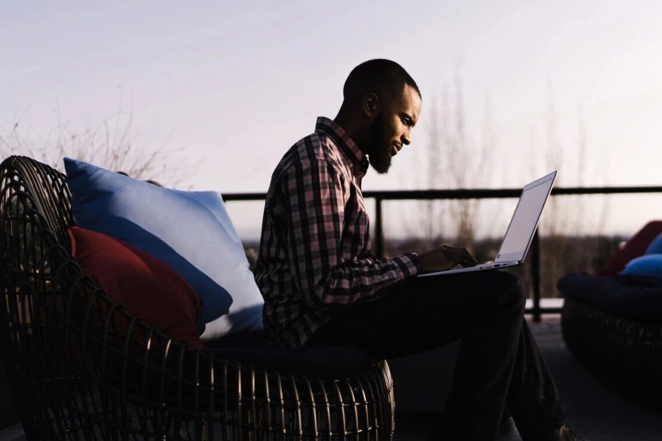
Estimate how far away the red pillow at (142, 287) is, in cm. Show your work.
Edge pixels: (68, 232), (197, 319)
Physical size ≈ 35.2 cm
Apparent size = sqrt((197 - 68)^2 + (319 - 232)^2) = 156 px
Focal length ≈ 790 px
Depth = focal length * physical size / apparent size = 790 * 35.2 / 156 = 178.3 cm
